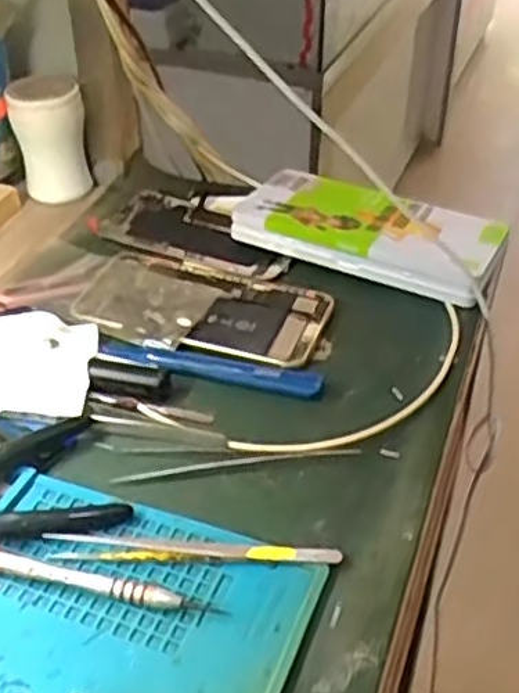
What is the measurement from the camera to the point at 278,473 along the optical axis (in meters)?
0.44

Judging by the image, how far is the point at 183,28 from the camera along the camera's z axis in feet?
4.22

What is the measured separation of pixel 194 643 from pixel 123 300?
0.25 m

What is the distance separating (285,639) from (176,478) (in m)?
0.11

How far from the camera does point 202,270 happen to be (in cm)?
58.5

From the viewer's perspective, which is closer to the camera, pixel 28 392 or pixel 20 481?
pixel 20 481

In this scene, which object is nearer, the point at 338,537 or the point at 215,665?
the point at 215,665

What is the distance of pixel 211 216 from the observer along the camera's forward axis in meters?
0.64

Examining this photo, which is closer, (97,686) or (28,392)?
(97,686)

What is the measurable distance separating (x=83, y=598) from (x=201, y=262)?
0.920ft

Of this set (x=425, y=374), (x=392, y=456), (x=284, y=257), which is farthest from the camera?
(x=284, y=257)

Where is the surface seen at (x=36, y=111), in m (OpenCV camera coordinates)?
(-0.160, -0.168, 0.623)

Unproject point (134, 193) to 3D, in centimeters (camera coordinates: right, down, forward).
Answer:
(-9.6, -11.8, 66.6)

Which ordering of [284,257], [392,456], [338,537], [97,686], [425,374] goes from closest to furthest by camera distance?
1. [97,686]
2. [338,537]
3. [392,456]
4. [425,374]
5. [284,257]

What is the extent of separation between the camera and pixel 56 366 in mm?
493

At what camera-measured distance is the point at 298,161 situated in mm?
1445

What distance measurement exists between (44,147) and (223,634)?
0.41 metres

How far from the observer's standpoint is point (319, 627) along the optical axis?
365 mm

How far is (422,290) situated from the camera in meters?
0.56

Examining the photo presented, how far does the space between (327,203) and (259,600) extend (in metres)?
0.35

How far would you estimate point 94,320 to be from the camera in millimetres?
533

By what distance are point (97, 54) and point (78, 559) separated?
0.38 meters

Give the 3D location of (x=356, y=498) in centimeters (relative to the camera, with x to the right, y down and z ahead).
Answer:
(4.9, 7.7, 42.5)
